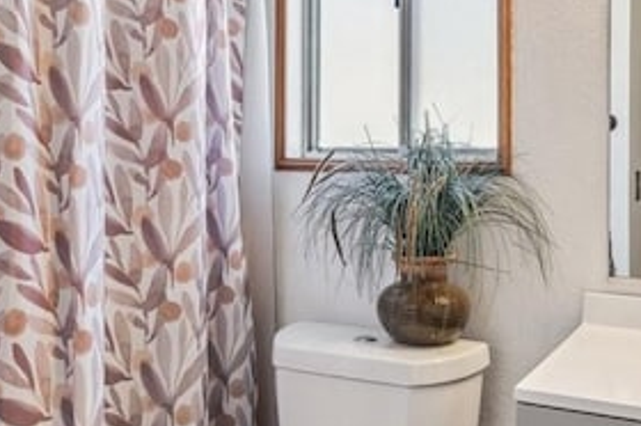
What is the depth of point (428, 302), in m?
1.574
